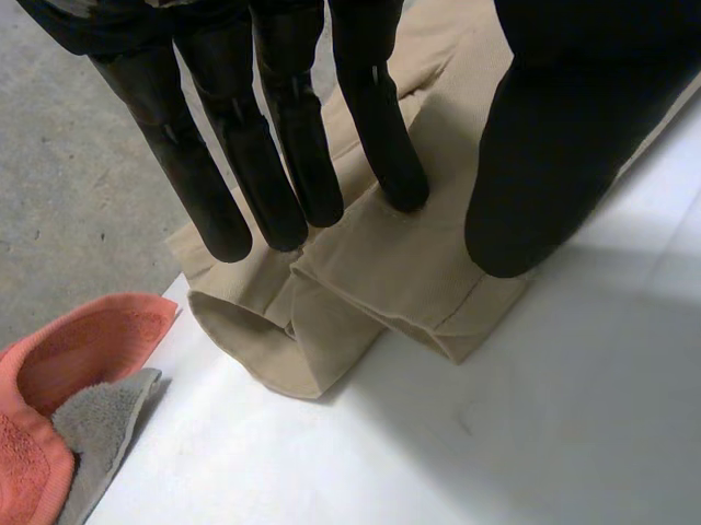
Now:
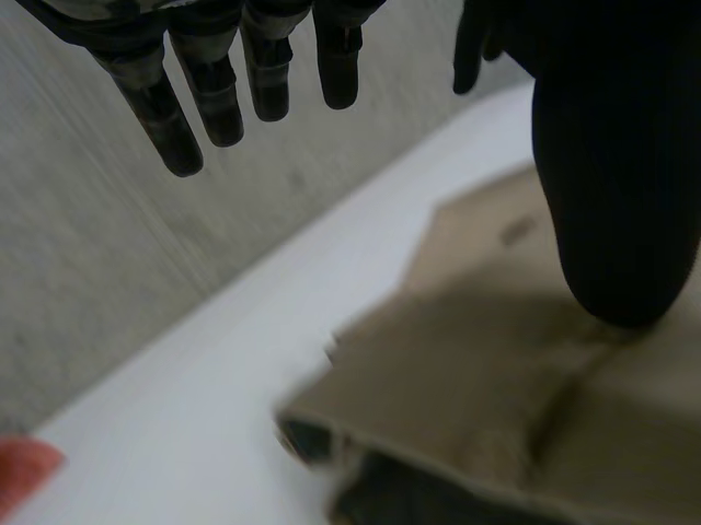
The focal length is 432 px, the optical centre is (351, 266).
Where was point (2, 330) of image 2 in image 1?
[84, 228]
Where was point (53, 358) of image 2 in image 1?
[137, 248]
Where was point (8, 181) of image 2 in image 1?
[40, 72]
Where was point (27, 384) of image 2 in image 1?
[122, 276]
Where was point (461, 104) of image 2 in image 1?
out of view
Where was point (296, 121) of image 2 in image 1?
out of view
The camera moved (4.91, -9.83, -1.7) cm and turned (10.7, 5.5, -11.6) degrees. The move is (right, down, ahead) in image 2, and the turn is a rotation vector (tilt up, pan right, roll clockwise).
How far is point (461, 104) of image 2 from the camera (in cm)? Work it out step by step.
Same point in image 1: out of view, so can't triangulate
Depth ≈ 85.3 cm
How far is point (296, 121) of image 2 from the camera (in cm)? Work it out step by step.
Same point in image 1: out of view, so can't triangulate
Depth ≈ 67.6 cm
